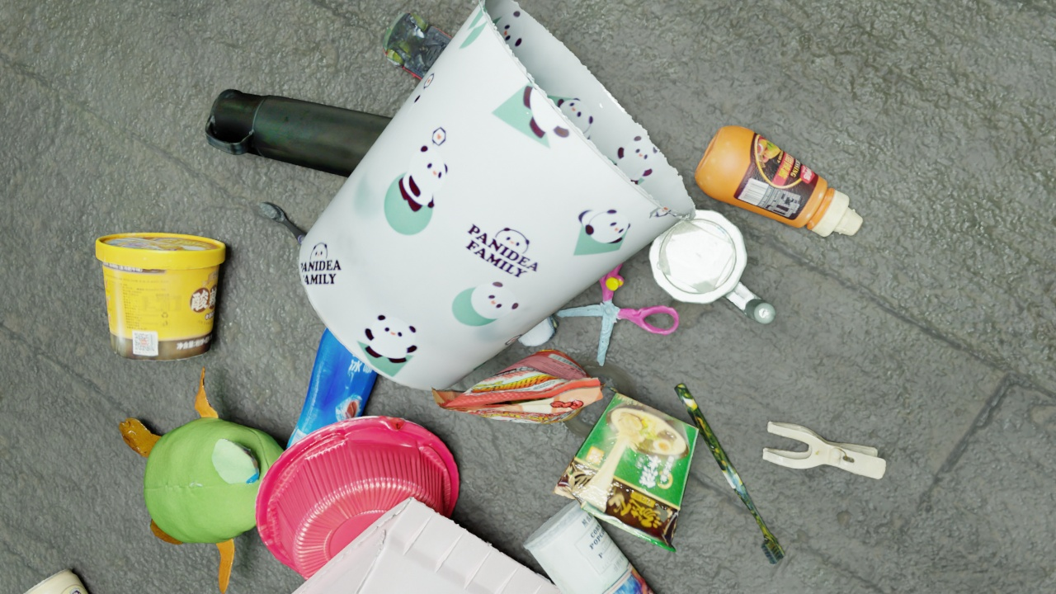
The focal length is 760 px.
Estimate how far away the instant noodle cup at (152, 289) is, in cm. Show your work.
Edges: (95, 255), (225, 255)
Real size ≈ 13.3 cm
Apparent size = 225 − 95 = 130 px
Depth = focal length × real size ÷ apparent size = 760 × 13.3 ÷ 130 = 77.8 cm
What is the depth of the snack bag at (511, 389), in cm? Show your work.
Edges: (440, 407), (571, 357)
Real size ≈ 11.9 cm
Apparent size = √((571 − 440)² + (407 − 357)²) = 140 px
Depth = focal length × real size ÷ apparent size = 760 × 11.9 ÷ 140 = 64.6 cm
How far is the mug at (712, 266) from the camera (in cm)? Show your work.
Edges: (652, 243), (773, 319)
Real size ≈ 12.5 cm
Apparent size = √((773 − 652)² + (319 − 243)²) = 143 px
Depth = focal length × real size ÷ apparent size = 760 × 12.5 ÷ 143 = 66.4 cm
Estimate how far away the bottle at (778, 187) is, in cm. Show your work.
Edges: (705, 151), (861, 223)
Real size ≈ 15.3 cm
Apparent size = √((861 − 705)² + (223 − 151)²) = 172 px
Depth = focal length × real size ÷ apparent size = 760 × 15.3 ÷ 172 = 67.6 cm
